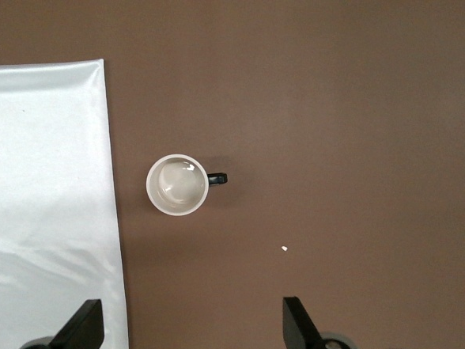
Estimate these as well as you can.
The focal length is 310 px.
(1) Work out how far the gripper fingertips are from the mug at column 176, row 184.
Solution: 391 millimeters.
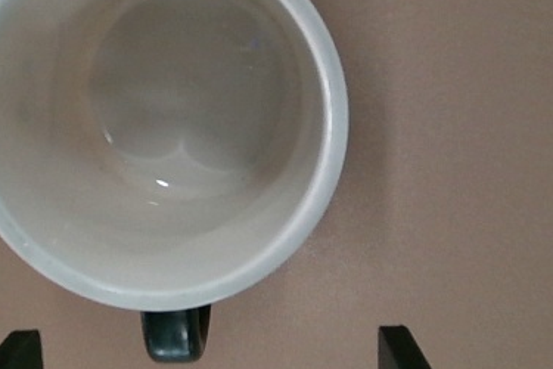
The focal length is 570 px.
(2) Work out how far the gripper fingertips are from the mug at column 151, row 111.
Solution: 91 millimeters.
